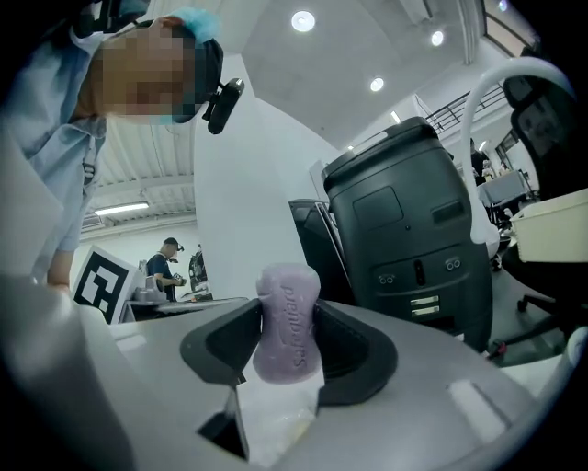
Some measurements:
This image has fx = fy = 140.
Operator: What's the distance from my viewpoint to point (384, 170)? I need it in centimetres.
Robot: 40.3 centimeters
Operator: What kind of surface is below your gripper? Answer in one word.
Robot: Table
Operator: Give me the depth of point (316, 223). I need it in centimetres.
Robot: 84.1 centimeters
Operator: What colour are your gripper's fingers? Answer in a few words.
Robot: Black
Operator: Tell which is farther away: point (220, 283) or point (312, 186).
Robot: Point (312, 186)
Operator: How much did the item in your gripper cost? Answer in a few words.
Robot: Can't tell from the photo
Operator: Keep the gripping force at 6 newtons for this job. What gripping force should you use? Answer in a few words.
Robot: 6 newtons
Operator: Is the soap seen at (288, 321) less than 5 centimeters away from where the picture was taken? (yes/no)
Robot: No
